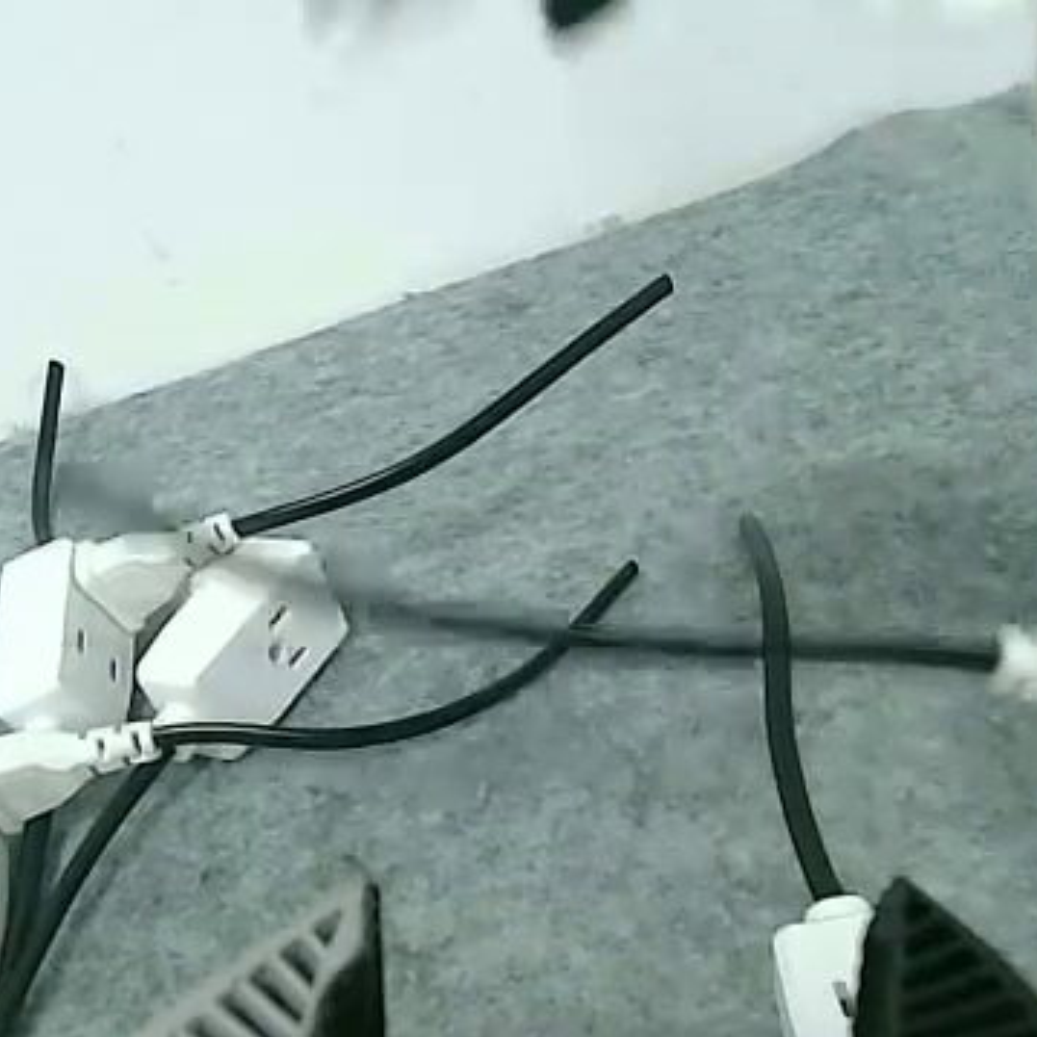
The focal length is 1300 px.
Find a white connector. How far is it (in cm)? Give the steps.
Location: (255, 628)
Opposite edges: (180, 720), (313, 553)
Span in the image = sqrt((313 - 180)^2 + (720 - 553)^2) = 213 px
Actual span ≈ 5.1 cm
Depth = focal length * actual span / span in the image = 1300 * 5.1 / 213 = 31.1 cm
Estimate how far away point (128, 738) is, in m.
0.273
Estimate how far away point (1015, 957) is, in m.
0.226
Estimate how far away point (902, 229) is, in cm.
42.4
